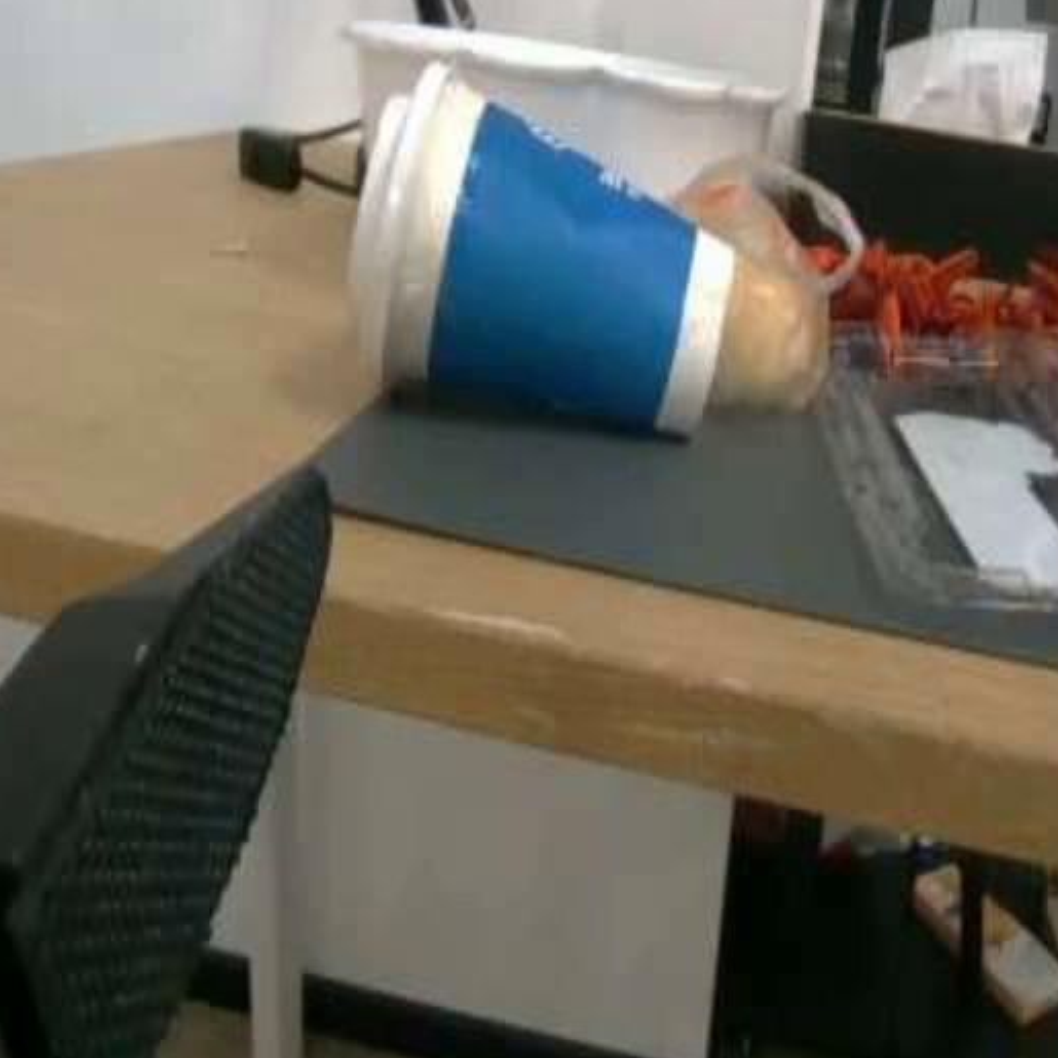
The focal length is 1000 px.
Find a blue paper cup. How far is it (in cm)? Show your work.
Position in the image: (520, 276)
Edge pixels: (360, 213), (730, 282)
Apparent size = sqrt((730 - 360)^2 + (282 - 213)^2) = 376 px
Physical size ≈ 12.3 cm
Distance = focal length * physical size / apparent size = 1000 * 12.3 / 376 = 32.7 cm
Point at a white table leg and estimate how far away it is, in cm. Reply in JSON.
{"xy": [274, 855], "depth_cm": 93.4}
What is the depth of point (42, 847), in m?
0.067
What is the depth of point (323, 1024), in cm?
106.3
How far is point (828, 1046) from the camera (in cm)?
106.3
